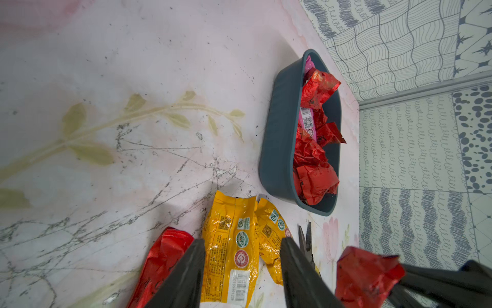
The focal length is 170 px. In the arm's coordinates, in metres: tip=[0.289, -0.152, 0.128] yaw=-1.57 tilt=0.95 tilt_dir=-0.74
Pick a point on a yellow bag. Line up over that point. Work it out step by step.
Yellow bag: pixel (232, 240)
Spot straight below the gripper: (167, 218)
Error right in the image ~ 0.059 m
Error up in the image ~ -0.024 m
Image right, in the arm's axes = (cos(yaw), sin(yaw)) = (cos(-1.57), sin(-1.57)) = (0.001, -1.000)
Image up, in the arm's axes = (-sin(yaw), cos(yaw)) = (1.000, 0.001)
Move = error right * image right + error up * image up = 0.059 * (0.001, -1.000) + (-0.024) * (1.000, 0.001) = (-0.024, -0.059) m
Goal = tip + move = (0.289, -0.152) + (-0.024, -0.059) = (0.265, -0.211) m
Distance to move = sqrt((-0.024)**2 + (-0.059)**2) = 0.064 m
Already lined up (within 0.02 m)? 0.064 >= 0.02, so no
